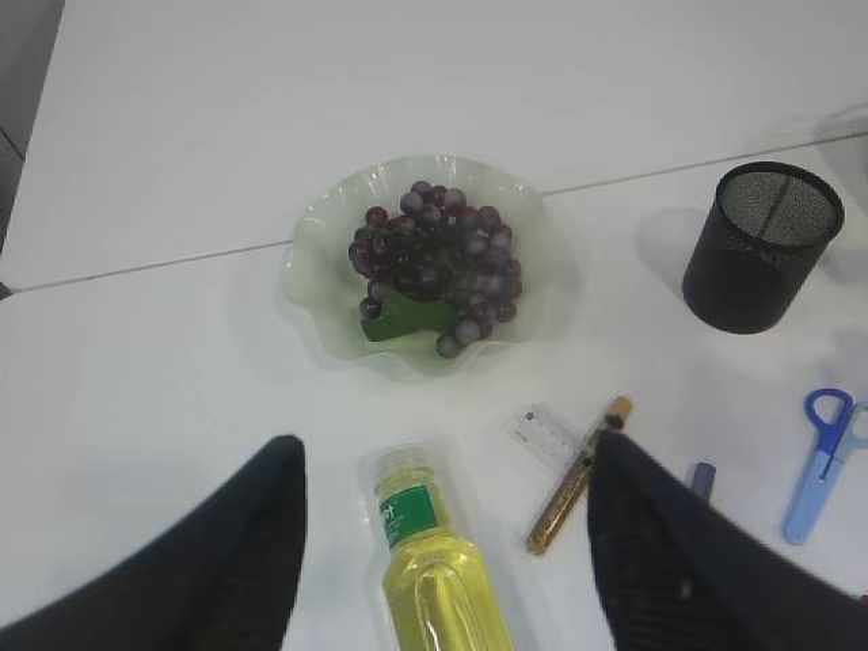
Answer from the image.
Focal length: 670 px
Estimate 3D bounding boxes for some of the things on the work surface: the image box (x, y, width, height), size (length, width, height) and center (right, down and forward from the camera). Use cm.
1. black mesh pen holder: [682, 161, 162, 173]; [8.6, 7.9, 10.2]; [23.8, -5.4, 49.7] cm

